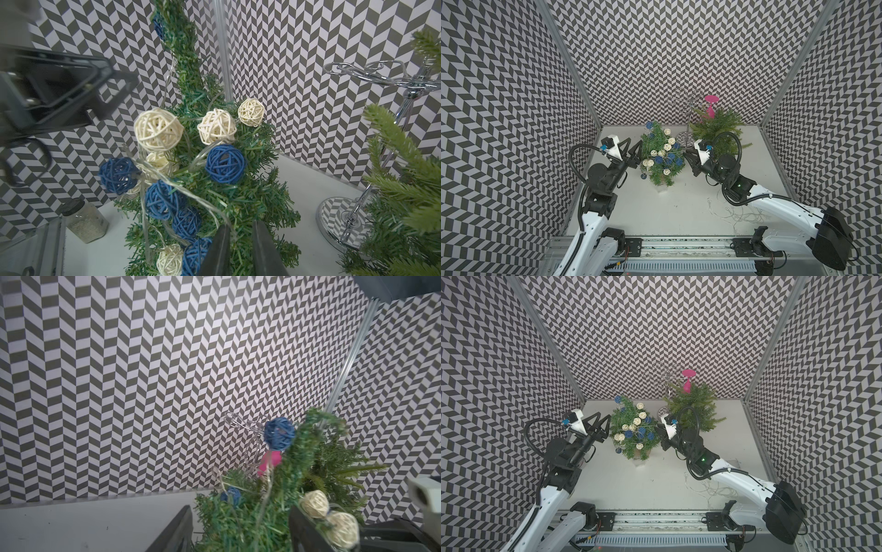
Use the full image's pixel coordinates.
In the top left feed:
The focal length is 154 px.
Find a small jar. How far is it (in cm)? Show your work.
Location: (84, 220)
Opposite edges: (68, 201), (99, 238)
Span in pixels = √((99 − 68)² + (238 − 201)²) = 48 px
Physical span ≈ 12.1 cm
Depth = focal length × physical span / span in pixels = 154 × 12.1 / 48 = 38.8 cm
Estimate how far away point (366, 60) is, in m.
0.365
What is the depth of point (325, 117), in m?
0.488
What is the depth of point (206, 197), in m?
0.135
